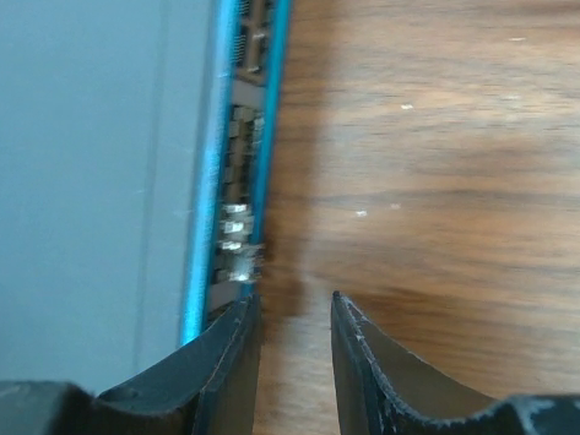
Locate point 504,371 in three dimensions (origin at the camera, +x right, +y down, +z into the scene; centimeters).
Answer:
(6.9, 4.9, 15.0)

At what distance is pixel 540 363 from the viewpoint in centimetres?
14.5

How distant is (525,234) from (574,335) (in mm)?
34

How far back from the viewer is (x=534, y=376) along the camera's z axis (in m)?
0.146

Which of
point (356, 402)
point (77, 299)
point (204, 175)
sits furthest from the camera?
point (77, 299)

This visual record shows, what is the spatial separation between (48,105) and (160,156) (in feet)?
0.146

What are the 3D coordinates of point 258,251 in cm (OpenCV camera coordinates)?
(-1.1, 1.2, 16.4)

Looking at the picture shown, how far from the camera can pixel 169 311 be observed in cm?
14.4

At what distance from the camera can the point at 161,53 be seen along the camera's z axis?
0.137 metres

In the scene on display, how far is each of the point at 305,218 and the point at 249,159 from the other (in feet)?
0.095

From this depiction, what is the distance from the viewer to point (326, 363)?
0.173 metres

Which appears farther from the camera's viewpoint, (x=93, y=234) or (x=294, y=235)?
(x=294, y=235)

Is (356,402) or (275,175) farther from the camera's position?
(275,175)

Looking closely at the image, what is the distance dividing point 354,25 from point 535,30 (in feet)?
0.176

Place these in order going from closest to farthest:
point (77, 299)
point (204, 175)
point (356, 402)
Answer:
point (356, 402) → point (204, 175) → point (77, 299)

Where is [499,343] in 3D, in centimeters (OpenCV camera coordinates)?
(6.7, 4.0, 15.0)

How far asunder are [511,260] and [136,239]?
115 mm

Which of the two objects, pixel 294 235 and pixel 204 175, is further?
pixel 294 235

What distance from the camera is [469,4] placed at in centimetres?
14.5

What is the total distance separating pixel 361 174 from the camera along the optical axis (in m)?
0.162

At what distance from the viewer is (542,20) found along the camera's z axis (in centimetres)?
13.8

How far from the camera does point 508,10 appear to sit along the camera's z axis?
0.141 metres

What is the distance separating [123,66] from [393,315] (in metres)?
0.115
